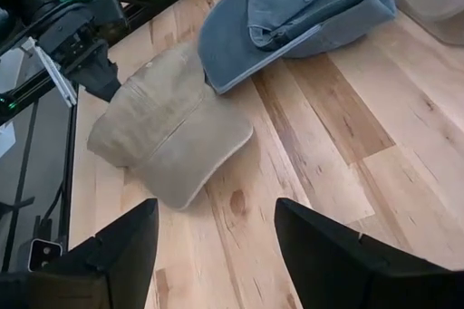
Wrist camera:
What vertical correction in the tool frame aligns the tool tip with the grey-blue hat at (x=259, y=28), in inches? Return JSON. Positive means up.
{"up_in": 3.2}

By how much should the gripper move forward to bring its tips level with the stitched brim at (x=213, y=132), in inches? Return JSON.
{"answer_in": 8.4}

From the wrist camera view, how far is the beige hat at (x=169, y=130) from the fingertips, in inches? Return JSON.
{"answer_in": 9.3}

